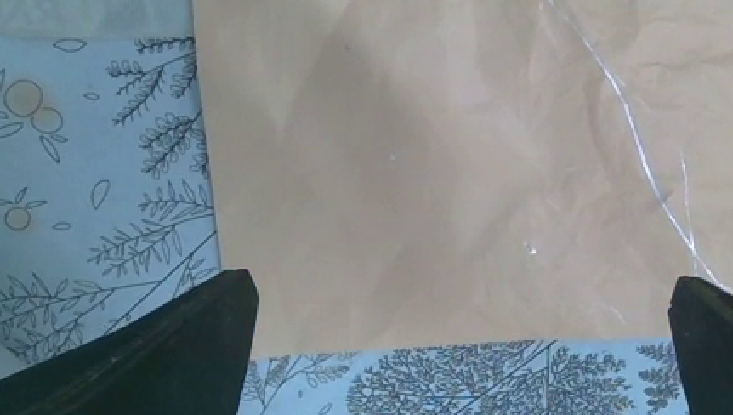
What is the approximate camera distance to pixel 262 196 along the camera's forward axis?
0.881ft

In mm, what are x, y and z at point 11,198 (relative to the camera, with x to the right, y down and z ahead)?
(-120, -3, 270)

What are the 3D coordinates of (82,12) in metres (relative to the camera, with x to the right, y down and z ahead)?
(-0.091, -0.063, 0.251)

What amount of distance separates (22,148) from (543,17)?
0.600 feet

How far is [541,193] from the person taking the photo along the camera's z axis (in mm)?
266

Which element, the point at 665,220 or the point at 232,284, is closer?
the point at 232,284

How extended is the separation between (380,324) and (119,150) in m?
0.111

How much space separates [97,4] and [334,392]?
0.162m

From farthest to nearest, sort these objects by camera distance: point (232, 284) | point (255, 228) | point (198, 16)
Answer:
point (255, 228)
point (198, 16)
point (232, 284)

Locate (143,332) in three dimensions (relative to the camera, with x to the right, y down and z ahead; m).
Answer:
(-0.033, 0.019, 0.115)

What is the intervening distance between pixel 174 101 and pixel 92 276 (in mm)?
71

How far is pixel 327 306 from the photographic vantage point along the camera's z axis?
11.06 inches

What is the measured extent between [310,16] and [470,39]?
5.5 cm

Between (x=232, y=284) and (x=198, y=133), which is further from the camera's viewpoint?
(x=198, y=133)

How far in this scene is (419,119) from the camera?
26.0 cm

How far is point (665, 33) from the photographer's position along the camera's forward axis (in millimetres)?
249

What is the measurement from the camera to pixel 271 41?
0.253 meters

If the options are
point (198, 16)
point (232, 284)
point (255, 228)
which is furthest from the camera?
point (255, 228)

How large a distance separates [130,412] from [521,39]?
0.192 meters

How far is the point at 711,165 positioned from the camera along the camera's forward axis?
26.3cm

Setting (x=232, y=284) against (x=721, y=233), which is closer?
(x=232, y=284)

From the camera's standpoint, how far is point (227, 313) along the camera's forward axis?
139mm

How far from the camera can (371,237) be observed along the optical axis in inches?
10.74
